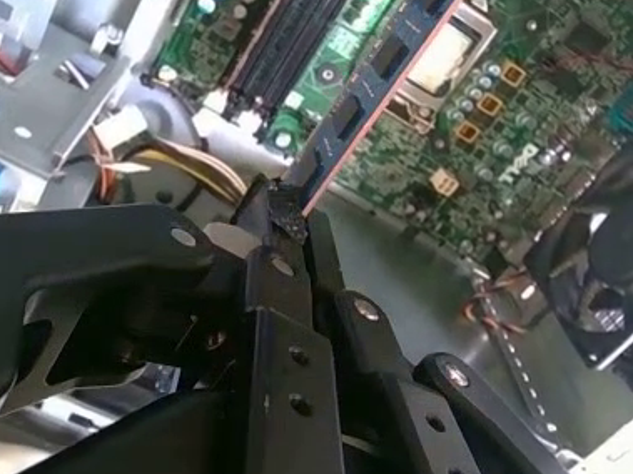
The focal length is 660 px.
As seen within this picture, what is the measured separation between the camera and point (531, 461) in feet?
0.330

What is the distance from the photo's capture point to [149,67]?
1.158 feet

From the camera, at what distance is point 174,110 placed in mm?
369

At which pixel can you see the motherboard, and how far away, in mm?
[530, 109], 372 mm

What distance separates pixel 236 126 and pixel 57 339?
29.4cm

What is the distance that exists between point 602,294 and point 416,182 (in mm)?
124

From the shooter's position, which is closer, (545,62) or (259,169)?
(545,62)

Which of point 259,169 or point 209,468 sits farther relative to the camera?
point 259,169

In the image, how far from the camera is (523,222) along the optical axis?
40.6 centimetres

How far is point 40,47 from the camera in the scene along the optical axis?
0.305 m

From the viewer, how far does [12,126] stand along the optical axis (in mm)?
234

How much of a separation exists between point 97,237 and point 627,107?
1.125ft

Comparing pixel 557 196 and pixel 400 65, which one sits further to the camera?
pixel 557 196

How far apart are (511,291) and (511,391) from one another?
0.268ft

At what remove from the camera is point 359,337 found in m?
0.113

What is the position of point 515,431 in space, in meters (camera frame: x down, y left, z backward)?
(0.031, -0.031, -0.107)

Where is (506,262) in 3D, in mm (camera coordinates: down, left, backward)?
(15, -110, -393)

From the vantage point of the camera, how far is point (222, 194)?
0.378 m
